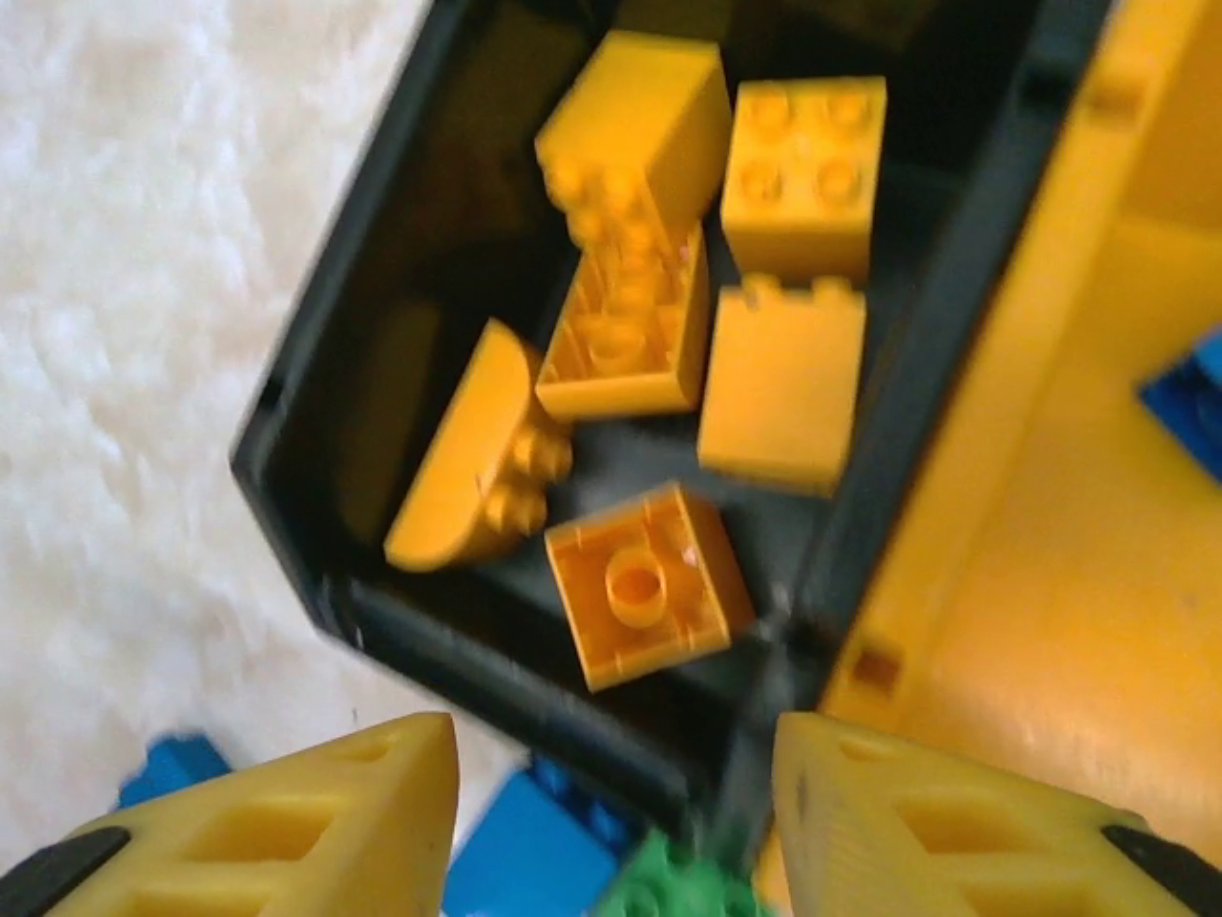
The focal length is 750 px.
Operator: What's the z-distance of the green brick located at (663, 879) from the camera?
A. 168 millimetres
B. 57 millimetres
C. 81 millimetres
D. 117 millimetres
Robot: A
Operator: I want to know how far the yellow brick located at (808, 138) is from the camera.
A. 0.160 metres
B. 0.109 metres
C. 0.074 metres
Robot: A
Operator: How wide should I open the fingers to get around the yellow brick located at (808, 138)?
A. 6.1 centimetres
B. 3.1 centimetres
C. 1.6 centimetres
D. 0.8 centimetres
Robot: B
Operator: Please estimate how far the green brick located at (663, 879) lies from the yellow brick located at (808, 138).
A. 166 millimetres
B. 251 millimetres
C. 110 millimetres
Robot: A
